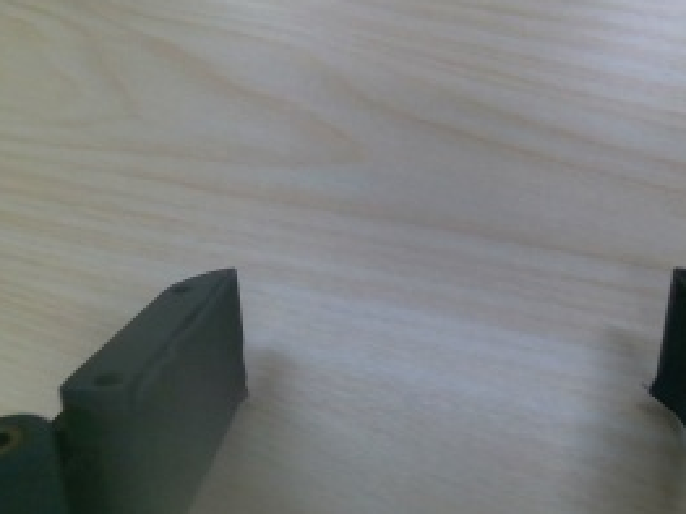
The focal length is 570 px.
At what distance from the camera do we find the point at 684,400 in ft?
0.281

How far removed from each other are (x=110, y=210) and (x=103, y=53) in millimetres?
49

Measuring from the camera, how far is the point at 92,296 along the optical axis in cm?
12.5

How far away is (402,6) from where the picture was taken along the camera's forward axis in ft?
0.508

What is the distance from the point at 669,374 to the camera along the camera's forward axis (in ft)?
0.309

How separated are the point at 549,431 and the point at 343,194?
2.63 inches

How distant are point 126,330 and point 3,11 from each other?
0.444 ft

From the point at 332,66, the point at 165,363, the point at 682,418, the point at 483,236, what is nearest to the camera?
the point at 165,363

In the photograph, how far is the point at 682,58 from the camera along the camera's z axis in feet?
0.454

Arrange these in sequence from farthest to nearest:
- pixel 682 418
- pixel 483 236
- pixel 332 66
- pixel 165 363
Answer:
pixel 332 66 → pixel 483 236 → pixel 682 418 → pixel 165 363

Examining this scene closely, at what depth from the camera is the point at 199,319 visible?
0.260 ft

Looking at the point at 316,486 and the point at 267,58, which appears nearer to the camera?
the point at 316,486

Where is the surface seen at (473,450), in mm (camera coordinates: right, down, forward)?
(24, 36, 103)

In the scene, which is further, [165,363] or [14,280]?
[14,280]

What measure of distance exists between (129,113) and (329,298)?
7.2 cm

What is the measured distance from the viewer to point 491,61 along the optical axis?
14.3 centimetres

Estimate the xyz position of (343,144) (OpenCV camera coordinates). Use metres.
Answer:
(0.000, -0.027, 0.136)

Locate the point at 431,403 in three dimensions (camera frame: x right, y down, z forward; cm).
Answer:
(1.7, 2.8, 10.8)

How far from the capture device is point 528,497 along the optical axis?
99 millimetres

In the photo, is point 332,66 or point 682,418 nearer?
point 682,418

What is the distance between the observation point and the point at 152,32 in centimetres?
15.8

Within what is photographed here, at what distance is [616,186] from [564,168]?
1.2 centimetres

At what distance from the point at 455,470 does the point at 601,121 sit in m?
0.089
